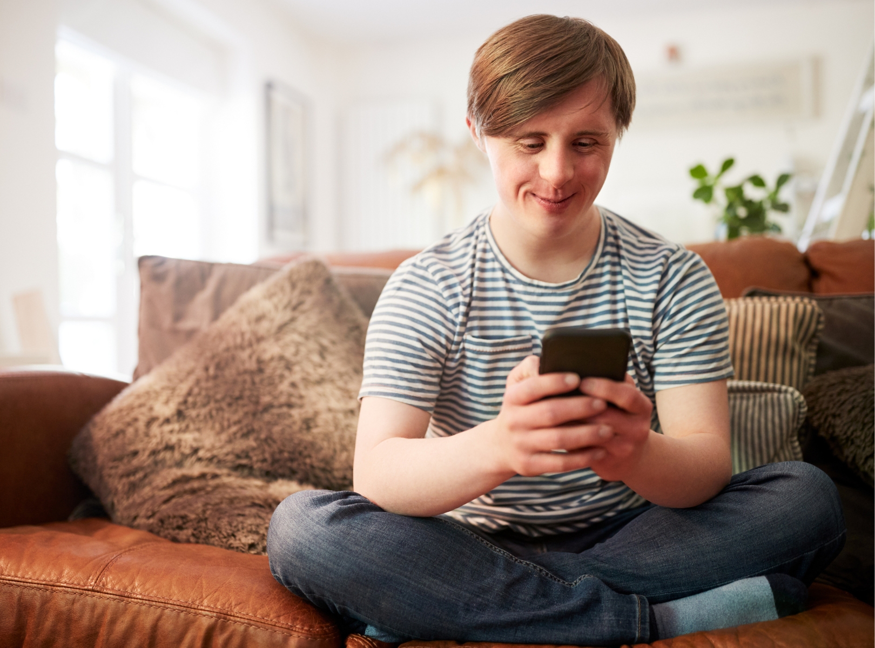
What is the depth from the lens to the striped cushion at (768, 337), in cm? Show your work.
Edges: (729, 327), (823, 327)
True size parallel to the image plane ≈ 17.3 cm
Apparent size = 823 - 729 = 94 px
Focal length ≈ 680 px
Distance = focal length · true size / apparent size = 680 · 17.3 / 94 = 125.1 cm
